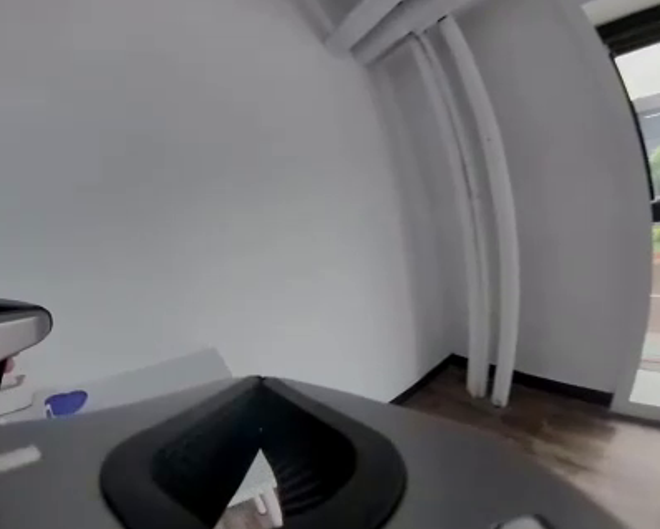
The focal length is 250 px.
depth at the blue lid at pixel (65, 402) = 0.322 metres
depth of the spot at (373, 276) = 1.186 metres
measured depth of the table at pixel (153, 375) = 0.561 metres
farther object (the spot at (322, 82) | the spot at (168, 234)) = the spot at (322, 82)
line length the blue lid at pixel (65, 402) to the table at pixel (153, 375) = 0.255 metres
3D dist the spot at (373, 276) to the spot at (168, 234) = 0.889 metres
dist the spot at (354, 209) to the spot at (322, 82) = 0.634 metres
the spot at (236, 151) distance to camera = 0.798 metres
